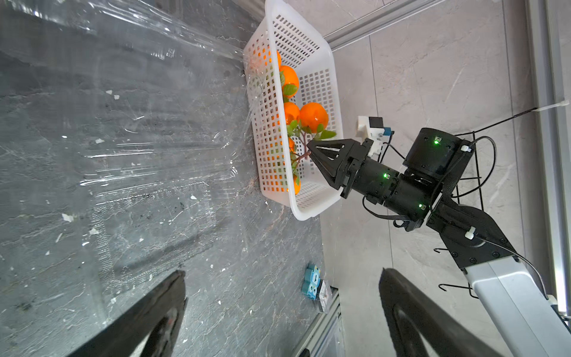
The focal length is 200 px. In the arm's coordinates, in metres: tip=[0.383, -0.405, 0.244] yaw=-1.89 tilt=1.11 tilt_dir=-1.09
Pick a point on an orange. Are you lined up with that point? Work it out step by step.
Orange: at (314, 115)
Going straight down, the gripper lands at: (122, 247)
Error right in the picture ≈ 0.248 m
Error up in the picture ≈ 0.217 m
Picture right, in the arm's axes = (cos(yaw), sin(yaw)) = (cos(-1.89), sin(-1.89)) = (-0.314, -0.949)
Picture up, in the arm's axes = (-sin(yaw), cos(yaw)) = (0.949, -0.314)
Move = error right × picture right + error up × picture up = 0.248 × (-0.314, -0.949) + 0.217 × (0.949, -0.314) = (0.128, -0.303) m
New position = tip + move = (0.383, -0.405) + (0.128, -0.303) = (0.511, -0.708) m
Length of the move = √(0.128² + (-0.303)²) = 0.329 m
Lined up (within 0.02 m)? 0.329 ≥ 0.02, so no
